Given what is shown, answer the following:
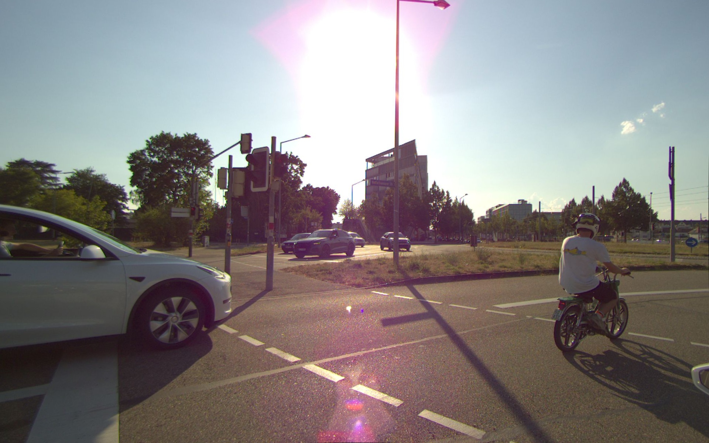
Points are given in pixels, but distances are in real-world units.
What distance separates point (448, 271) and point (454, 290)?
235 centimetres

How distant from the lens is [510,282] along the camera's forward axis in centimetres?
980

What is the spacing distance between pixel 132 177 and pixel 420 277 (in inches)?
2797

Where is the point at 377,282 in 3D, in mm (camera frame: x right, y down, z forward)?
(517, 1419, 9227)

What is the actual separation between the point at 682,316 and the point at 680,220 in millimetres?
23039

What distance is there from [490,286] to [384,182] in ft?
17.7

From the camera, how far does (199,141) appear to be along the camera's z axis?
68336 millimetres

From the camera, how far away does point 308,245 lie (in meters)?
20.4

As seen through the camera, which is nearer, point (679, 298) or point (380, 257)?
point (679, 298)

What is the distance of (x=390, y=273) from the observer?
9905mm

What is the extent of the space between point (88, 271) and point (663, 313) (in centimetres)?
867

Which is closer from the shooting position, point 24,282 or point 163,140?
point 24,282

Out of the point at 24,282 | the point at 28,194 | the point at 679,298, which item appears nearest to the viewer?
the point at 24,282

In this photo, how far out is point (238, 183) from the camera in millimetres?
11080

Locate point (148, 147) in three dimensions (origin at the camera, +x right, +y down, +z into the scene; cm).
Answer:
(-3753, -1327, 6537)

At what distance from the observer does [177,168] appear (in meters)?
65.8

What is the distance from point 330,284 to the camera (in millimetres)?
8828

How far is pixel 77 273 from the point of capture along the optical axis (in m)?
3.72

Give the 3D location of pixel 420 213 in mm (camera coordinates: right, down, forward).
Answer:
(11978, -1877, 69221)

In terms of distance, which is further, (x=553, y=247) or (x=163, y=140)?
(x=163, y=140)

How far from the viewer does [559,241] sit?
172 inches

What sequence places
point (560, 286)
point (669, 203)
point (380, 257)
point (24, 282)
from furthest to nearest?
point (669, 203) > point (380, 257) > point (560, 286) > point (24, 282)

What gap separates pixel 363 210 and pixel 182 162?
33799mm
